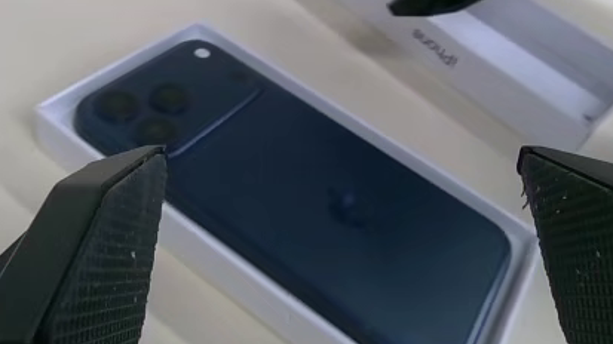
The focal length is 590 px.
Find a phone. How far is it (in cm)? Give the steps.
Pixel: (382, 252)
Edges: (138, 70), (482, 325)
Size in pixels = √((482 − 138)² + (325 − 70)²) = 428 px
True size ≈ 15.4 cm
Distance from the camera = focal length × true size / size in pixels = 590 × 15.4 / 428 = 21.2 cm
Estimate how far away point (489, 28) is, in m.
0.36
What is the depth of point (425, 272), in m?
0.19
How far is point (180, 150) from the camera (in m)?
0.21
